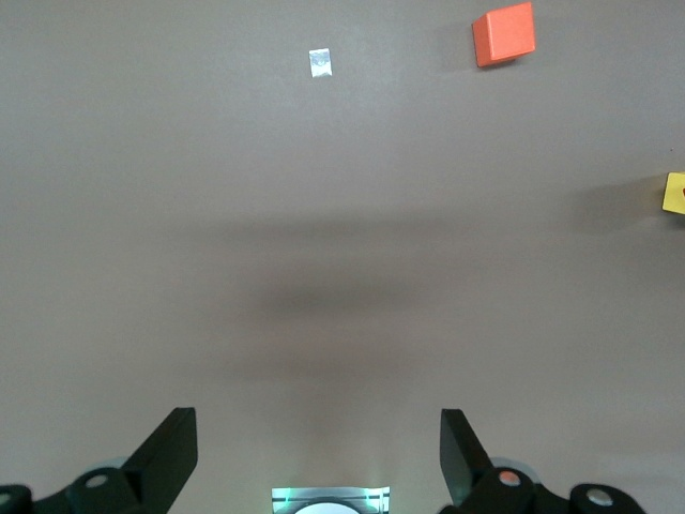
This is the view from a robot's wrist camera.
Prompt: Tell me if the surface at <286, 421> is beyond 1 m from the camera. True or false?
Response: False.

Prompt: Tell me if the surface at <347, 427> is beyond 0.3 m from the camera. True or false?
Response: True.

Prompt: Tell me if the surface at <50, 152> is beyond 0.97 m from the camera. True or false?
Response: False.

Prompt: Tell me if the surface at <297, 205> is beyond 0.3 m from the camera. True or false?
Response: True.

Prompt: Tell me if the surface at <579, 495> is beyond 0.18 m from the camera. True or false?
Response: False.

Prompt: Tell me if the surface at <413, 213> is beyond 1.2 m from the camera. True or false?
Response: False.

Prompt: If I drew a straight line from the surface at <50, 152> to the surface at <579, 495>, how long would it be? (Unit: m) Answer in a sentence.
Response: The distance is about 0.62 m.

